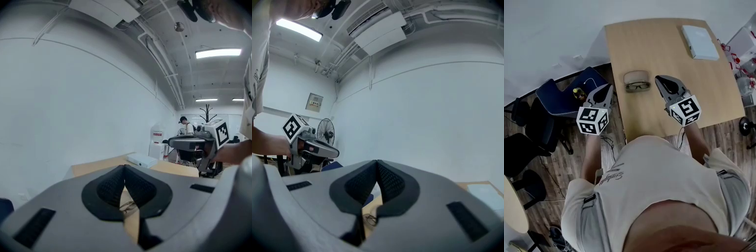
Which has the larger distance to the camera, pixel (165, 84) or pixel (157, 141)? Pixel (165, 84)
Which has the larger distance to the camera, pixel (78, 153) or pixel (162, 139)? Pixel (162, 139)
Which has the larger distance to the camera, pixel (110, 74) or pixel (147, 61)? Pixel (147, 61)
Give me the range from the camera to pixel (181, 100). ~2.94 m
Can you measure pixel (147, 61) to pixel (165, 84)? ~1.42 m
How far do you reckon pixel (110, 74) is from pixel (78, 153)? ~1.07 m
